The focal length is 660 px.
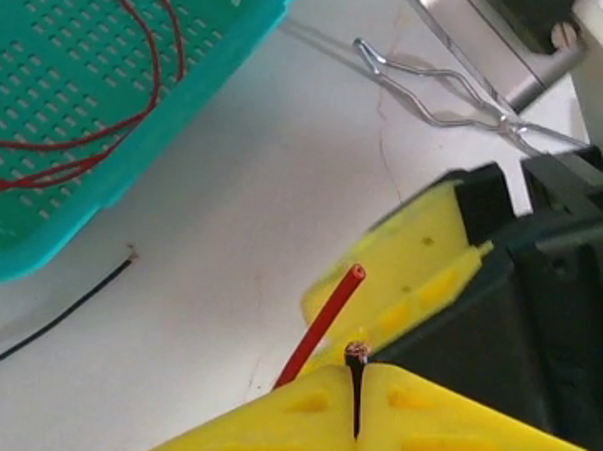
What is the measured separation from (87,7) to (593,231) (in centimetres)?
39.8

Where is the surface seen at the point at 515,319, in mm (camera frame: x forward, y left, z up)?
(129, -42, -18)

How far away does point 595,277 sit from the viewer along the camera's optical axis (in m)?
0.127

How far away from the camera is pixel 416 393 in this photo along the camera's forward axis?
0.084 meters

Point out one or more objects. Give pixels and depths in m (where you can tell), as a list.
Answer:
- perforated teal basket (123, 158): 0.306 m
- teal mesh plastic basket (216, 12)

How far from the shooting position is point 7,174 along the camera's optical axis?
40.2 centimetres

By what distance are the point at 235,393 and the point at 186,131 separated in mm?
165

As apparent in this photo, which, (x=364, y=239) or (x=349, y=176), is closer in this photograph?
(x=364, y=239)

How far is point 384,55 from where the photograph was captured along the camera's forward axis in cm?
45.6

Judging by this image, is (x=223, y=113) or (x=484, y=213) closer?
(x=484, y=213)

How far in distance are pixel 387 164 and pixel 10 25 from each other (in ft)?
0.863

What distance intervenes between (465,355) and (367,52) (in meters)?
0.344

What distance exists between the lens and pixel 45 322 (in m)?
0.385

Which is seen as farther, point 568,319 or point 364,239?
point 364,239

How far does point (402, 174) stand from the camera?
1.423 ft

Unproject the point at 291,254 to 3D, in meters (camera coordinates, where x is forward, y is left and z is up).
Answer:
(0.411, 0.006, -0.017)

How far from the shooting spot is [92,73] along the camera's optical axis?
0.424 m

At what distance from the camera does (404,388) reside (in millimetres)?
85
